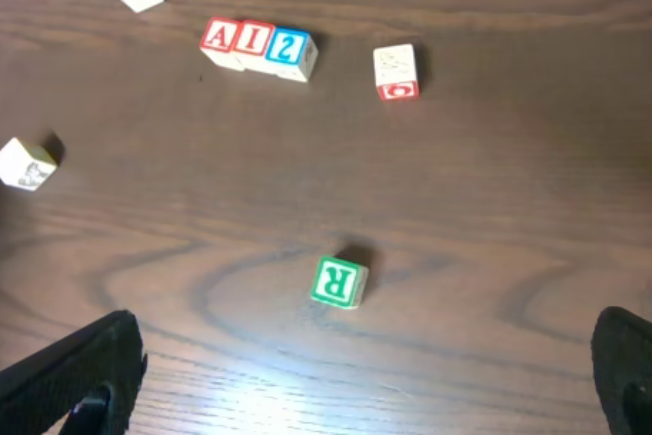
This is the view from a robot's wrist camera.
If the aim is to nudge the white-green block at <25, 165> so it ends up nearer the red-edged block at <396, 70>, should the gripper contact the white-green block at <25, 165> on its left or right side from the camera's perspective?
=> left
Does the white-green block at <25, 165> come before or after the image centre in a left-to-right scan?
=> before
